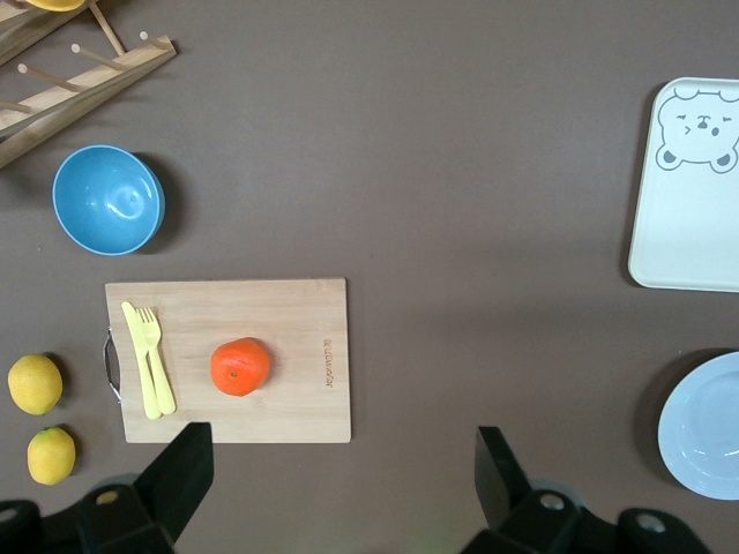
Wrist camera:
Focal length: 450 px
How far in front of the end effector tip, along its axis, is the orange at (239,362)? Answer: 39.8 centimetres along the approach axis.
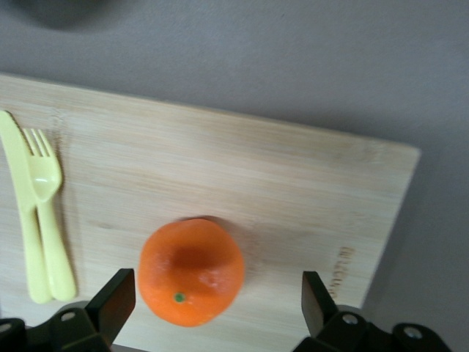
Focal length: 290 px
How far in front of the end effector tip, along its axis, is the orange? Answer: 1.8 centimetres along the approach axis.
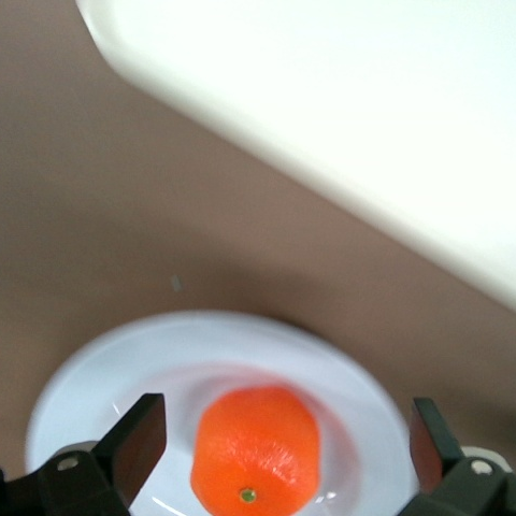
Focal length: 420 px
How far in front of the end effector tip, along its axis, is the orange? Answer: 2.9 centimetres along the approach axis.
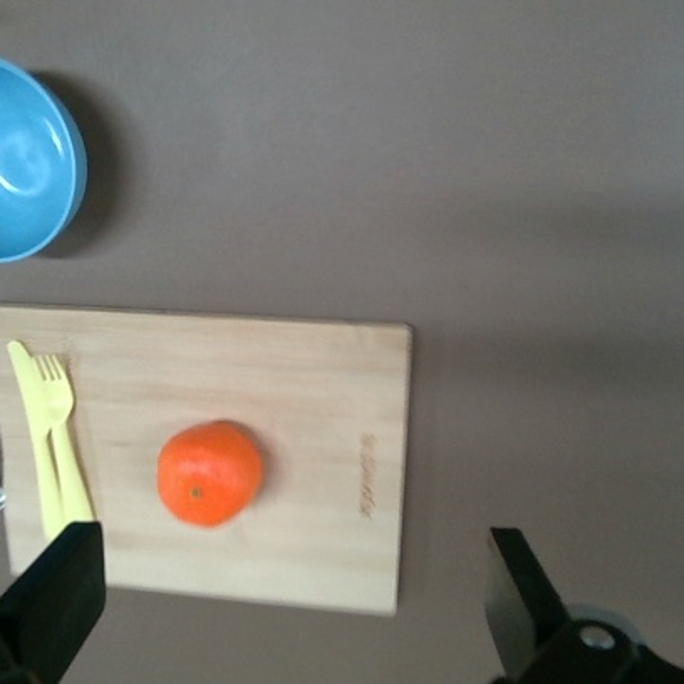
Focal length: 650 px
How far in front of the end effector tip, along its axis, is the orange at (210,470)? Answer: 28.2 centimetres along the approach axis.
